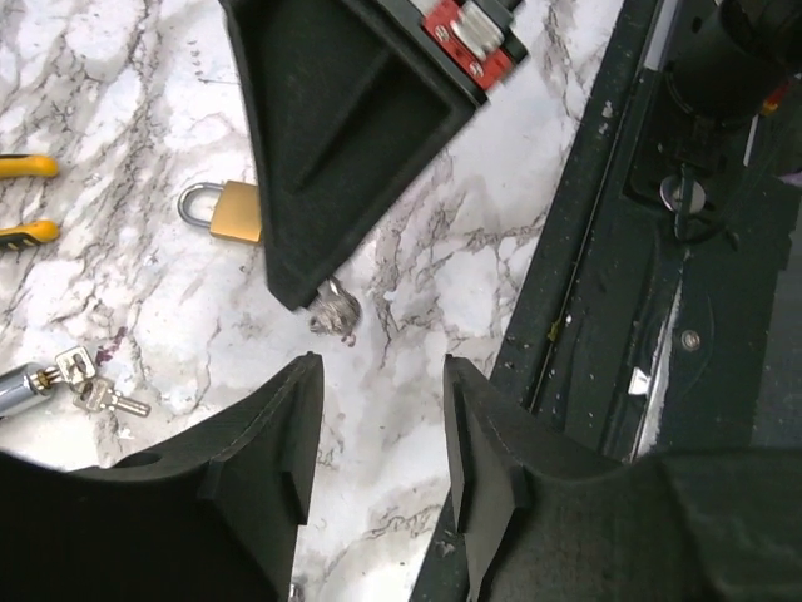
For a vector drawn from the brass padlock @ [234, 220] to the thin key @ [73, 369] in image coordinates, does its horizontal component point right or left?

left

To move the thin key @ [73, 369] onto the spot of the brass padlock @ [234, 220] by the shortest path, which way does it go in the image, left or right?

right

